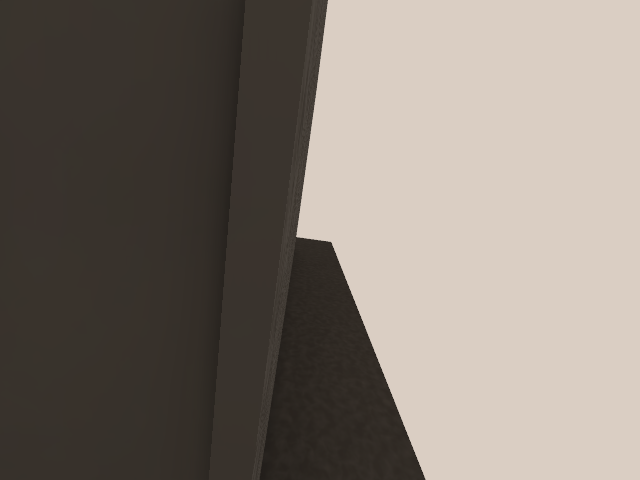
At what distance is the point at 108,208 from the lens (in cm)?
27.5

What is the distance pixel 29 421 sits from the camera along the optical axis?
0.332 metres

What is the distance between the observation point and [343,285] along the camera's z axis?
2.845 metres

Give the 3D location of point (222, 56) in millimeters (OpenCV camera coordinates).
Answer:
(-94, -176, 248)

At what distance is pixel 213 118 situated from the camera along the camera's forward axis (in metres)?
0.260

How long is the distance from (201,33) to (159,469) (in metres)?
0.540

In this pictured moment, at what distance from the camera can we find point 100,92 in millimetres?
250

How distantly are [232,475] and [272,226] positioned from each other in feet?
1.002

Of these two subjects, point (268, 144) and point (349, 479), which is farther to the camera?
point (349, 479)

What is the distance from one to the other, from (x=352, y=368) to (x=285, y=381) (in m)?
0.427

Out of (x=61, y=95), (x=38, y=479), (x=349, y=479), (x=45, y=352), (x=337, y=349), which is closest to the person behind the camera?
(x=61, y=95)

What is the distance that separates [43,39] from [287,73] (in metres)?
0.234

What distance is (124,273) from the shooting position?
0.961 feet

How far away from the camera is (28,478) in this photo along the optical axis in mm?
353

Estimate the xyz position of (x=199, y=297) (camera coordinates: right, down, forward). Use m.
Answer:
(-0.142, 0.068, 0.305)

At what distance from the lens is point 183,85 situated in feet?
0.827

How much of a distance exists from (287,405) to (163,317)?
118.8cm

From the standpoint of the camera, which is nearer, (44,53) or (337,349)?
(44,53)

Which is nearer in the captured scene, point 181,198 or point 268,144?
point 268,144

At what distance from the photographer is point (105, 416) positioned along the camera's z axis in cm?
33.6

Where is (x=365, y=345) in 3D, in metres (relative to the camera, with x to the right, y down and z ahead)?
(0.323, 0.748, 1.833)

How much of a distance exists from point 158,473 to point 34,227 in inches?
14.19

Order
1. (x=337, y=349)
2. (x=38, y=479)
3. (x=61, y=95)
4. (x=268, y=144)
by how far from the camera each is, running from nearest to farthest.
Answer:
1. (x=268, y=144)
2. (x=61, y=95)
3. (x=38, y=479)
4. (x=337, y=349)
